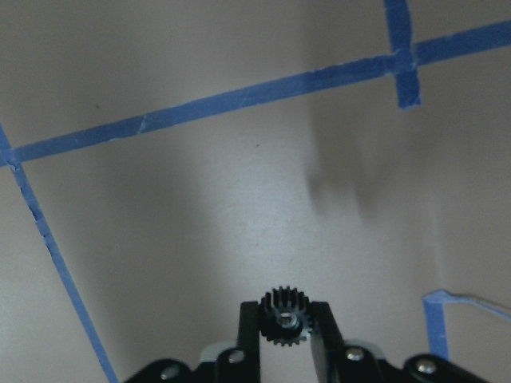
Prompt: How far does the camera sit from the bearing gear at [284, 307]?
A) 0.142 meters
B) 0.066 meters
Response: A)

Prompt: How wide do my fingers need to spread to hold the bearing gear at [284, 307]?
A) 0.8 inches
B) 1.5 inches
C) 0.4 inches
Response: A)

